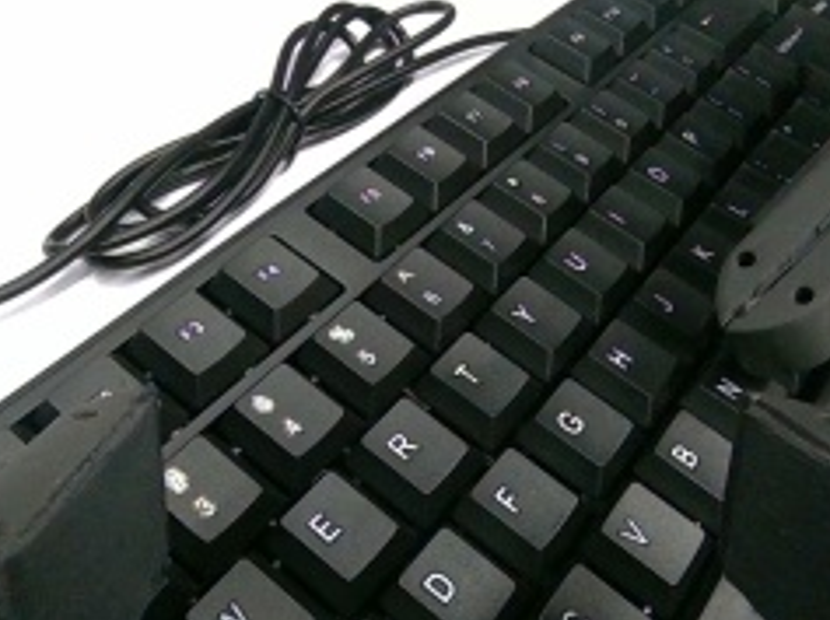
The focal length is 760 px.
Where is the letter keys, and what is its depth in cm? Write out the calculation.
Pixel: (407, 492)
Endpoints: (368, 428), (457, 497)
Apparent size = sqrt((457 - 368)**2 + (497 - 428)**2) = 113 px
Physical size ~ 1.8 cm
Distance from the camera = focal length * physical size / apparent size = 760 * 1.8 / 113 = 12.1 cm
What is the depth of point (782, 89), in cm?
19.9
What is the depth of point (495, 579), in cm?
11.4
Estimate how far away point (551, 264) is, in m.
0.151
